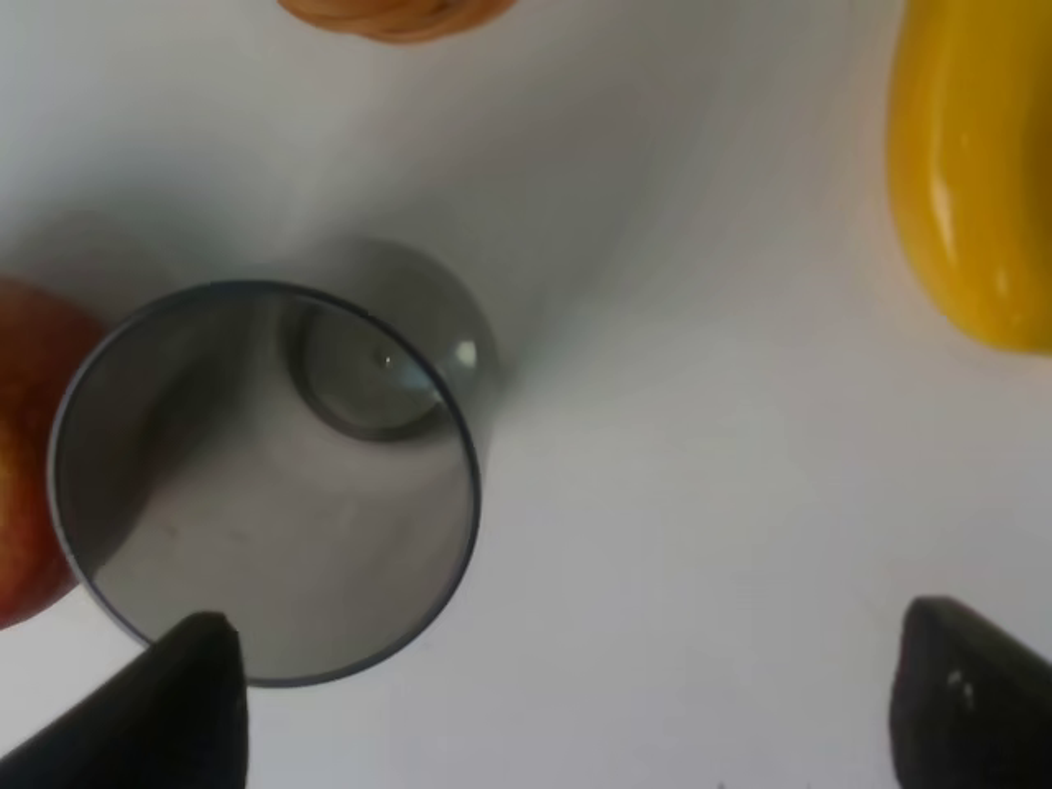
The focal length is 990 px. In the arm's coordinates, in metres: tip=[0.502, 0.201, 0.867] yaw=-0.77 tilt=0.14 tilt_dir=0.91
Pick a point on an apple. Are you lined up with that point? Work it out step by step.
Apple: at (25, 462)
Spot straight below the gripper: (554, 383)
Gap right in the picture ~ -0.100 m
Gap up in the picture ~ 0.002 m
Picture right, in the arm's axes = (cos(yaw), sin(yaw)) = (cos(-0.77), sin(-0.77)) = (0.718, -0.696)
Picture up, in the arm's axes = (-sin(yaw), cos(yaw)) = (0.696, 0.718)
Move = gap right * picture right + gap up * picture up = -0.100 * (0.718, -0.696) + 0.002 * (0.696, 0.718) = (-0.070, 0.071) m
Goal = tip + move = (0.502, 0.201) + (-0.070, 0.071) = (0.432, 0.272) m
Distance to move = sqrt((-0.070)**2 + 0.071**2) = 0.100 m
Lined up (within 0.02 m)? 0.100 >= 0.02, so no
